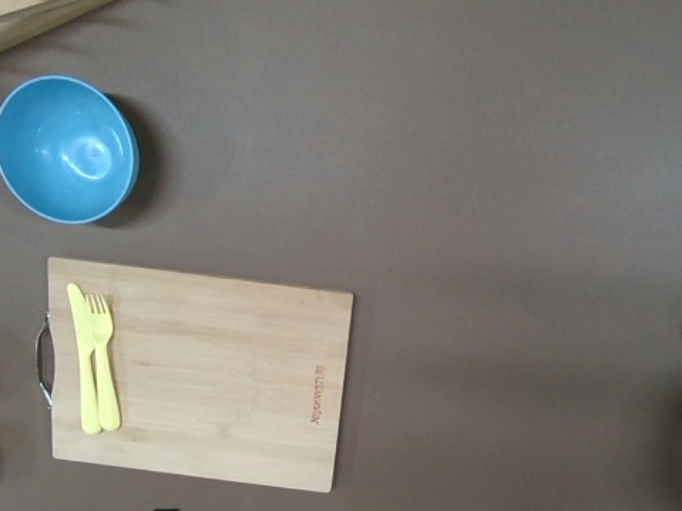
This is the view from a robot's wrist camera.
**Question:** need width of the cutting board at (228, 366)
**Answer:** 32.6 centimeters

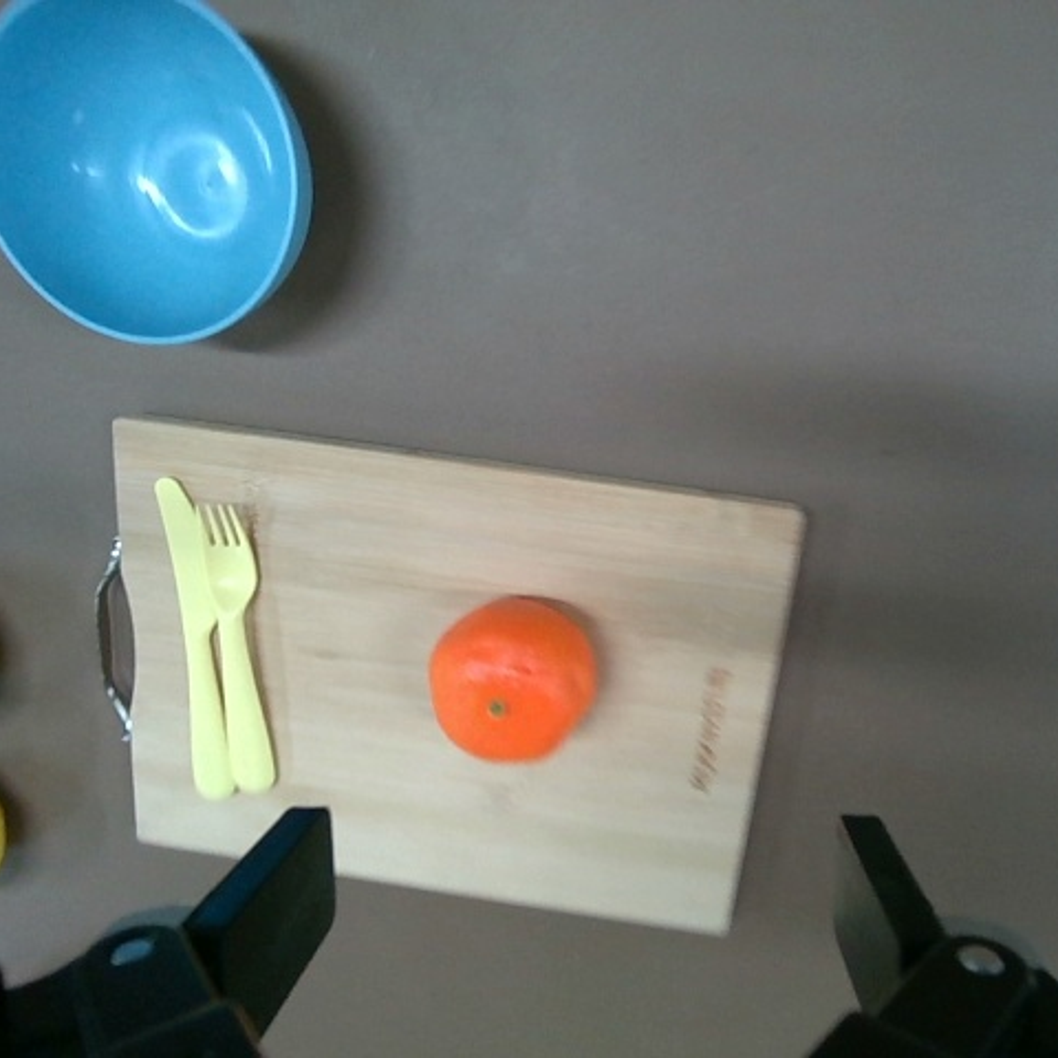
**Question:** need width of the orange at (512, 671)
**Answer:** 7.4 centimeters

